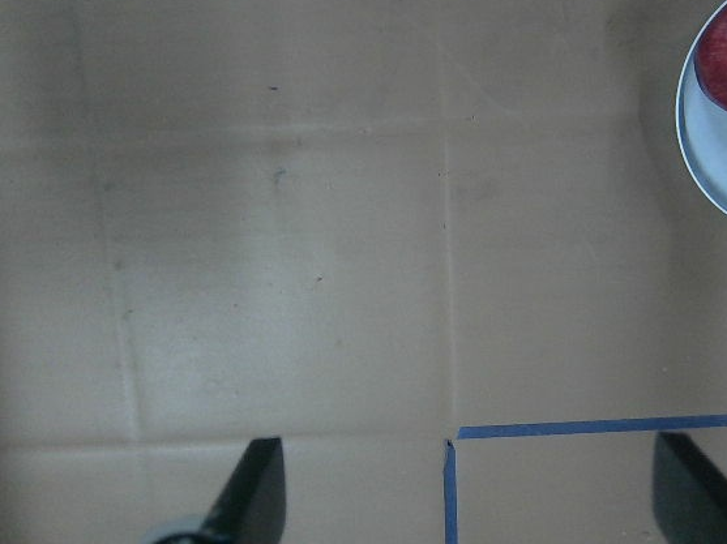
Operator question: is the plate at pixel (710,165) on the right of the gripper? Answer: Yes
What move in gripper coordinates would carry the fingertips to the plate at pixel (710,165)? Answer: Right by 19.4 cm / up by 7.7 cm / forward by 28.6 cm
